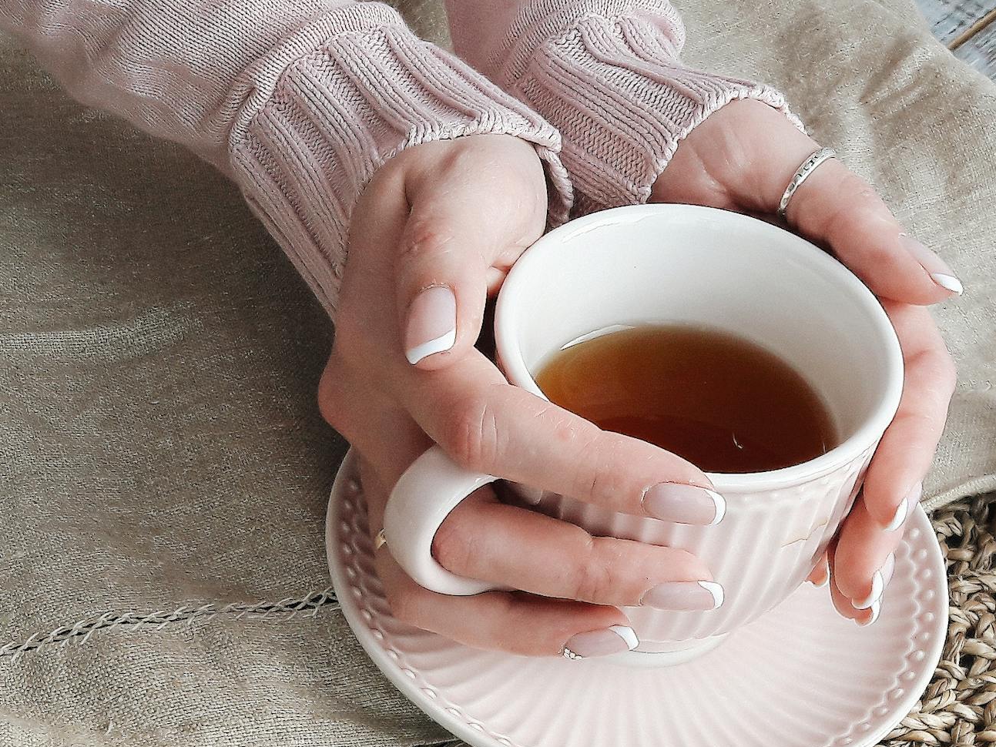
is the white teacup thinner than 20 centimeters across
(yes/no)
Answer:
yes
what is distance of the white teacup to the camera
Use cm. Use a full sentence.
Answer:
Along the camera's viewing axis, the white teacup is 53.3 centimeters out.
